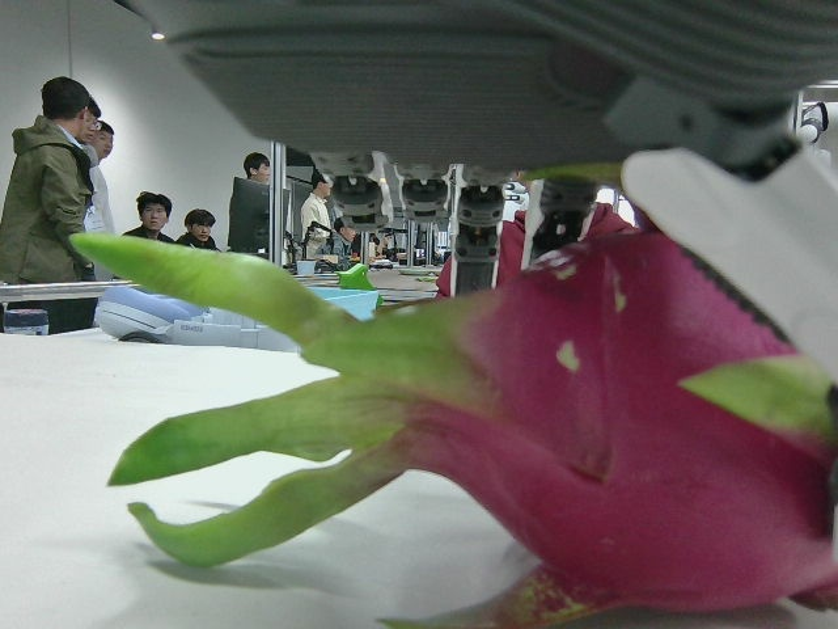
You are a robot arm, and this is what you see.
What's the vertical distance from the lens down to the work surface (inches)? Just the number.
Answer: 3.9
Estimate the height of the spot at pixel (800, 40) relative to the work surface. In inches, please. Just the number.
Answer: 4.7
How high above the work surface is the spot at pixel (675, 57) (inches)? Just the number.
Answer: 4.7
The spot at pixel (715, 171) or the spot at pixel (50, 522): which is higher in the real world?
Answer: spot at pixel (715, 171)
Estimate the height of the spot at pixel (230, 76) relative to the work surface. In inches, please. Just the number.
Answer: 4.7
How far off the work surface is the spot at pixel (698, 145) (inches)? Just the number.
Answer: 4.4
